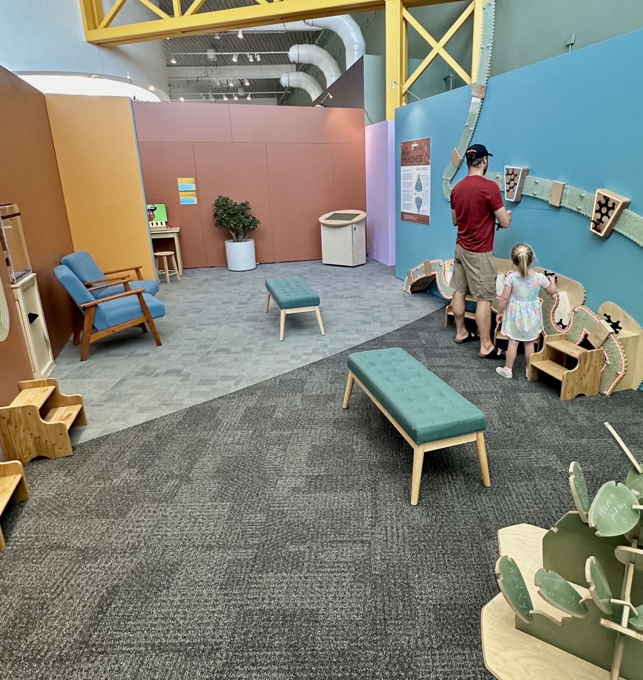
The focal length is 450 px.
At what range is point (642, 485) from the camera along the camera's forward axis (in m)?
1.05

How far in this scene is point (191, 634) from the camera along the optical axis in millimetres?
1830

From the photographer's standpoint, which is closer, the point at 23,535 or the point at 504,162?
the point at 23,535

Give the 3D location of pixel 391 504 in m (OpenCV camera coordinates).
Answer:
(0.37, 0.86, 2.42)

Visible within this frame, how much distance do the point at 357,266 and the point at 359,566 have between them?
275 inches

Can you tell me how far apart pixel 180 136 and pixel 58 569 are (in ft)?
26.1

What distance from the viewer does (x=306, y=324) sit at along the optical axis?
534cm

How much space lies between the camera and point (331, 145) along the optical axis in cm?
883

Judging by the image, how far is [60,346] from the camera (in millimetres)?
4908

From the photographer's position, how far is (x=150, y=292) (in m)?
5.23

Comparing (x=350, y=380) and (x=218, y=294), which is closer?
(x=350, y=380)

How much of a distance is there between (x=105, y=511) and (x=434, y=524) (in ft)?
5.65

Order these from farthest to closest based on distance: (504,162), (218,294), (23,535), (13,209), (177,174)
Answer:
1. (177,174)
2. (218,294)
3. (504,162)
4. (13,209)
5. (23,535)

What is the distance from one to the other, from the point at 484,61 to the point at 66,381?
5.57 m

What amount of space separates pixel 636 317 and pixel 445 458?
1.90 metres

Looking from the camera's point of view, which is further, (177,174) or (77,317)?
(177,174)

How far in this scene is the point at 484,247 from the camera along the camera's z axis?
13.3 ft

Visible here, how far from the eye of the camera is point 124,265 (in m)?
5.89

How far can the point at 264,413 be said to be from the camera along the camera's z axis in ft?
11.2

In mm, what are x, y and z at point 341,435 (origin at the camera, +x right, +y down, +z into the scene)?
(142, 627, 3050)

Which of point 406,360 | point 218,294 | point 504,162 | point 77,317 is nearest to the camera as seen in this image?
point 406,360

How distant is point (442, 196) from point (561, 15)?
2.38m

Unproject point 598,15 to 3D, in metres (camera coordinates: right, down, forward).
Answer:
(2.88, -3.38, 4.35)
